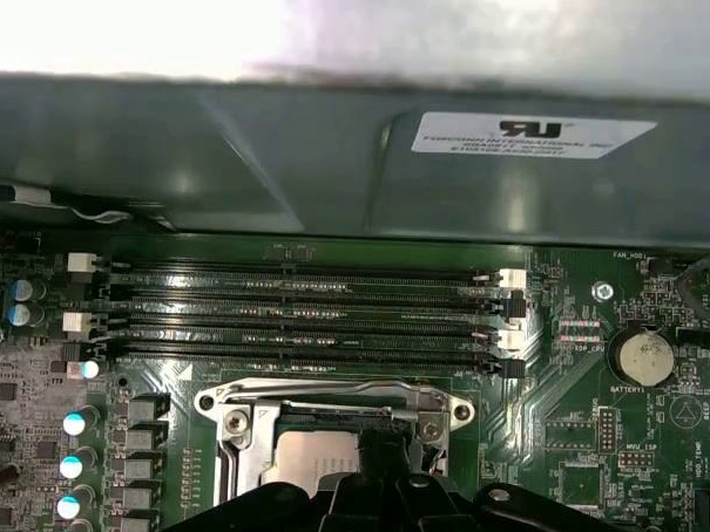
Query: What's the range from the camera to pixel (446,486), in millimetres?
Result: The camera is 113 mm from pixel (446,486).
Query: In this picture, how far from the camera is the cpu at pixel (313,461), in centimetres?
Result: It's roughly 16.4 cm from the lens.
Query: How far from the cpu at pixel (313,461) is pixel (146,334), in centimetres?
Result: Somewhere around 7.7 cm.
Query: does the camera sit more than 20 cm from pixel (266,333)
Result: no
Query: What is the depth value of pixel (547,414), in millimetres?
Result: Its depth is about 174 mm.
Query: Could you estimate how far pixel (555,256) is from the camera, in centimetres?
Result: About 17.8 cm from the camera.
